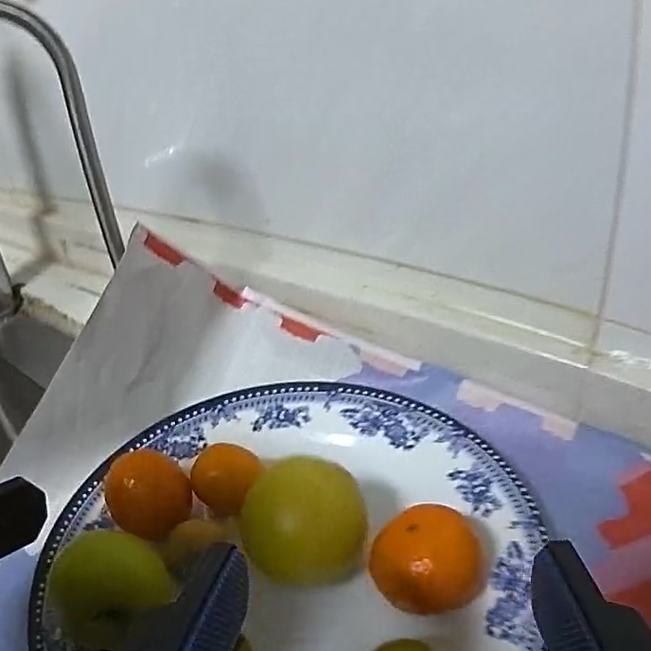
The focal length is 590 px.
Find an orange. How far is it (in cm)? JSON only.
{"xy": [426, 553], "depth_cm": 20.0}
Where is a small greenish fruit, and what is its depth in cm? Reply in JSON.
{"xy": [105, 578], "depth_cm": 18.3}
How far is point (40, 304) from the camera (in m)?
0.439
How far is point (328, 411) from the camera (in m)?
0.293
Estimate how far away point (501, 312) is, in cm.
28.4
